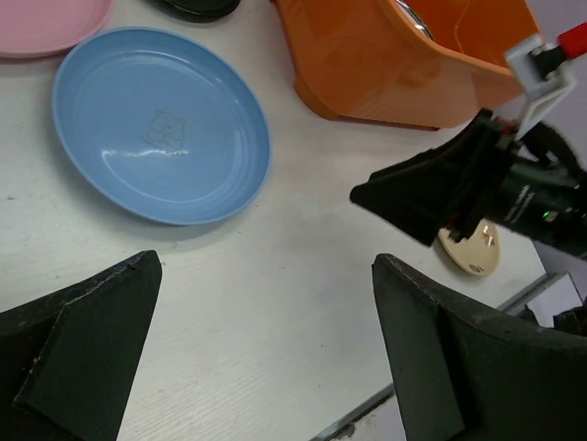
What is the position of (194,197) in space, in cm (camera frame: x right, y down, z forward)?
(-9.2, -2.2, 35.9)

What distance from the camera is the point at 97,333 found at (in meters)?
0.100

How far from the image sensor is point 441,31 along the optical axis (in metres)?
0.690

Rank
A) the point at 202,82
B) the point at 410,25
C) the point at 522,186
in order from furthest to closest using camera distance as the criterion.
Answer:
the point at 202,82 → the point at 410,25 → the point at 522,186

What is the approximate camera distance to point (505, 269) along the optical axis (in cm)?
63.8

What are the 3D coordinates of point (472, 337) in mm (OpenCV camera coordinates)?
(34, 22, 74)

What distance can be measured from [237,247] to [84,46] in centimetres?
22.1

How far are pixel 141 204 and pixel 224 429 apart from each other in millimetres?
198

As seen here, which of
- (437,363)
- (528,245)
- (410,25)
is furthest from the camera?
(528,245)

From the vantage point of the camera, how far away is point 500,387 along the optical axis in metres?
0.065

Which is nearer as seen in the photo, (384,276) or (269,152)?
(384,276)

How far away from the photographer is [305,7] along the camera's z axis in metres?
0.448

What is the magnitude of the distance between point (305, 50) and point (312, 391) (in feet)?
1.232

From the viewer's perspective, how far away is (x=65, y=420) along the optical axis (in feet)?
0.279

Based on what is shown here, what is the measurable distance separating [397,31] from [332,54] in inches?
3.40

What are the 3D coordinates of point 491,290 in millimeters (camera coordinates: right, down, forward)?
(297, 105, 595)

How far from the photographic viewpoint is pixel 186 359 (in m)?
0.312

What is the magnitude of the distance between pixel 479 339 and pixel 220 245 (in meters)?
0.306

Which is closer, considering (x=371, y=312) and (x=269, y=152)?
(x=269, y=152)

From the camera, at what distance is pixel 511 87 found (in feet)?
1.675

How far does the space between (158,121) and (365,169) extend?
0.270 m

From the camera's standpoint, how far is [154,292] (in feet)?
0.480

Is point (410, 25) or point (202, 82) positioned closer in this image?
point (410, 25)
